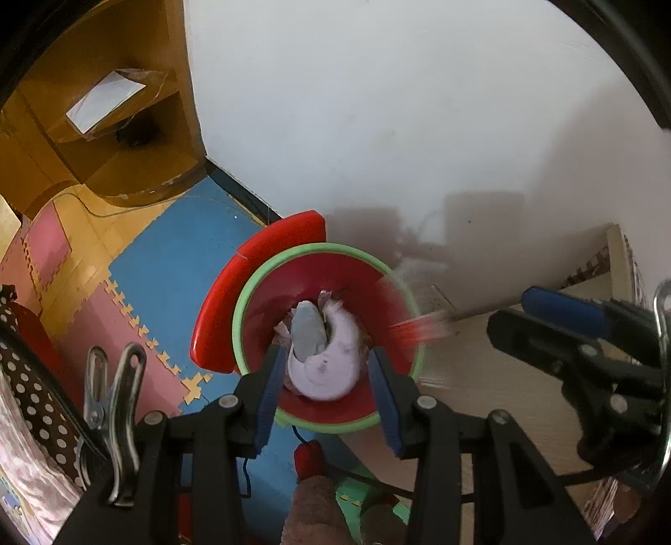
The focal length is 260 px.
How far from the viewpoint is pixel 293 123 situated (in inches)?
16.19

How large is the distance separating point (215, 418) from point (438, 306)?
0.566 meters

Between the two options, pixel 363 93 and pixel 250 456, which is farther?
pixel 363 93

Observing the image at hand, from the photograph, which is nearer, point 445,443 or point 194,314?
point 445,443

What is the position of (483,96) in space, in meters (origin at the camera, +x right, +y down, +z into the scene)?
(0.172, -0.207, 0.185)

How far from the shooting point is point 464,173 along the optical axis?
11.34 inches

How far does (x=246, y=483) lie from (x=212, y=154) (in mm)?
1092

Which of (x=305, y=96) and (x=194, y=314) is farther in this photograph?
(x=194, y=314)

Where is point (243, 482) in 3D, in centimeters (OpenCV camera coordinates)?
(-27.3, 64.6, 63.1)

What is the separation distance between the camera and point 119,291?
2.256 feet

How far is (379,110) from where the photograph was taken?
11.50 inches

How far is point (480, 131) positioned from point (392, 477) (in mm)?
460

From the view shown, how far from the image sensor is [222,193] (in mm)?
847

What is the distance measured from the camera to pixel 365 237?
567 millimetres

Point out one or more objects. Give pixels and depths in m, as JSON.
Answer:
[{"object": "blue foam mat", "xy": [167, 268], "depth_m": 0.751}]

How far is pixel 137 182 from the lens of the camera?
0.692 meters

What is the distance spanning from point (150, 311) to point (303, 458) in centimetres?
67.3

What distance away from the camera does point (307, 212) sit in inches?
14.74
